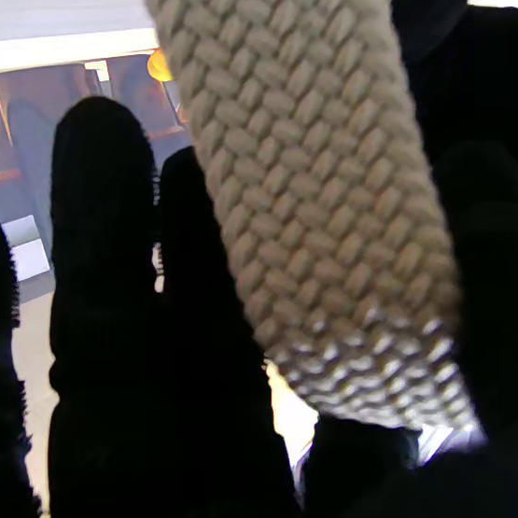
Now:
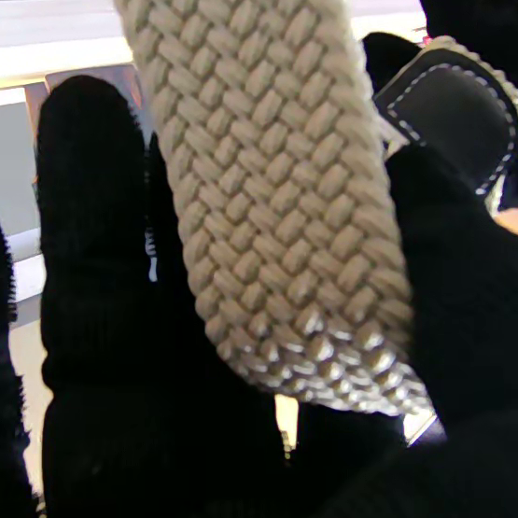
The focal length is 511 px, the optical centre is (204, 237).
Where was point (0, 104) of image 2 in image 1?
out of view
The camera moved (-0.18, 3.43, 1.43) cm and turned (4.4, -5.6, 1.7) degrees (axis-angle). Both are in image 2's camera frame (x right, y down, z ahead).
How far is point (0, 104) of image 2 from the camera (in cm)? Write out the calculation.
Same point in image 1: out of view, so can't triangulate
Depth ≈ 34.6 cm
